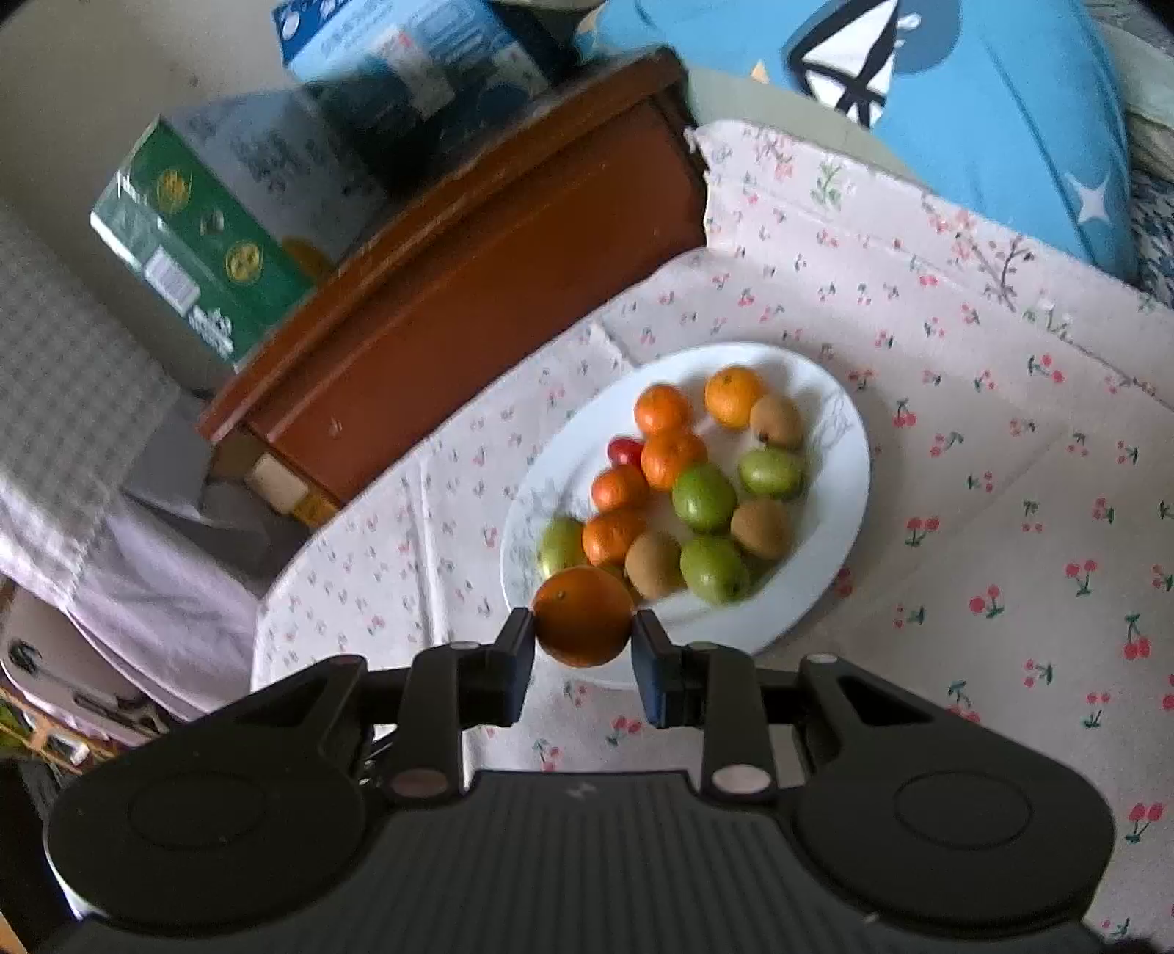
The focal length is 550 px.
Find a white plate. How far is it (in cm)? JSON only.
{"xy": [829, 514], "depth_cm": 21.4}
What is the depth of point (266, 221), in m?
0.313
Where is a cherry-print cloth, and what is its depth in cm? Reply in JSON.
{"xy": [1004, 581], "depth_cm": 15.9}
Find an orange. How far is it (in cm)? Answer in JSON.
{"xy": [731, 392], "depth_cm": 26.2}
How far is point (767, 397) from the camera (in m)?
0.246
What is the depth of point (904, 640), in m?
0.174
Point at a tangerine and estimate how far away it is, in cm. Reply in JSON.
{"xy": [662, 409], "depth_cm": 29.0}
